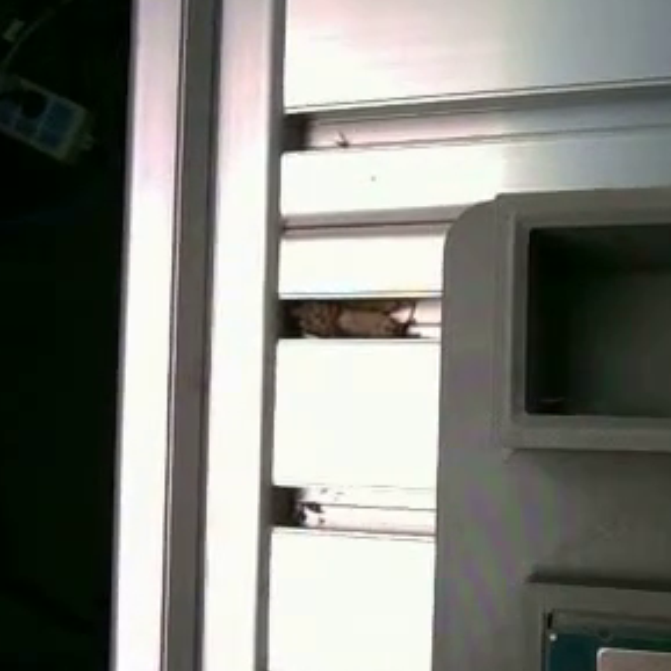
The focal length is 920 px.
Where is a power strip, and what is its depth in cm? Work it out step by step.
Pixel: (54, 131)
Edges: (3, 134), (29, 82)
Size in the image = √((29 - 3)² + (134 - 82)²) = 58 px
Actual size ≈ 6.8 cm
Distance = focal length × actual size / size in the image = 920 × 6.8 / 58 = 107.9 cm
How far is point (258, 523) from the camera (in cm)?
17.2
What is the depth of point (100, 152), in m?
1.039
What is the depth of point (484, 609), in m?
0.162
